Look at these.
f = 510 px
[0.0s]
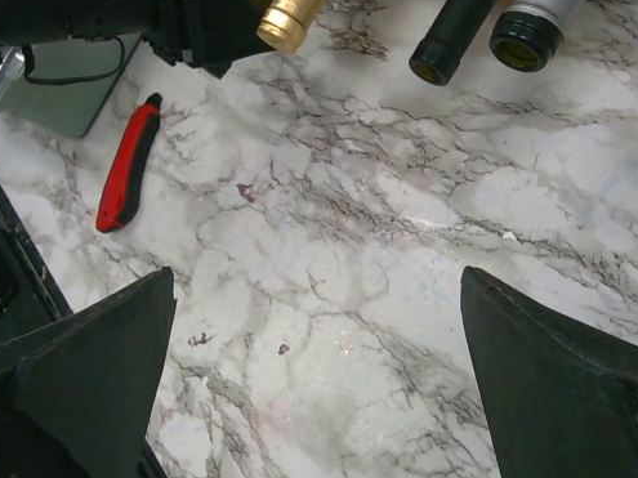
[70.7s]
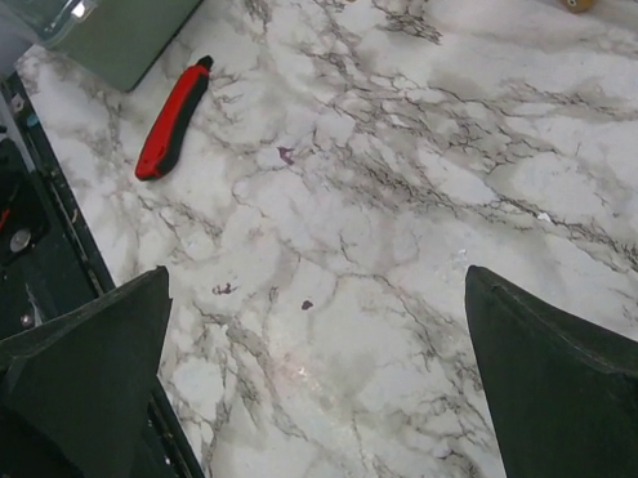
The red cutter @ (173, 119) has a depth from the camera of 52.5 centimetres.
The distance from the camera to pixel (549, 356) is 8.9 centimetres.
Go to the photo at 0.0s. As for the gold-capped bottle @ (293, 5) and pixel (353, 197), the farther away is pixel (353, 197).
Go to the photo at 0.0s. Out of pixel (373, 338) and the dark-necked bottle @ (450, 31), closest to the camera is the dark-necked bottle @ (450, 31).
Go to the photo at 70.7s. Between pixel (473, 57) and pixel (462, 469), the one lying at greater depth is pixel (473, 57).
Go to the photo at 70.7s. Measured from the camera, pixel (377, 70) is 45.9 centimetres away.
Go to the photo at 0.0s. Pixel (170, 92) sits 54.7 centimetres from the camera.
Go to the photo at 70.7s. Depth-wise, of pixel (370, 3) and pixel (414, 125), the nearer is pixel (414, 125).
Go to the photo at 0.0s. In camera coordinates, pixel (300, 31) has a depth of 30.0 centimetres.
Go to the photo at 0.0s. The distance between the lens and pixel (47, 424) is 8.7 centimetres.
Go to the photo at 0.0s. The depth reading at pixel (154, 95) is 55.3 centimetres.
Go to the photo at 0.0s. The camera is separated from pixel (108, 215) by 50.3 centimetres.
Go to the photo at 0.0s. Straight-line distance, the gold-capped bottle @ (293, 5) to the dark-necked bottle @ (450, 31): 9.7 centimetres.
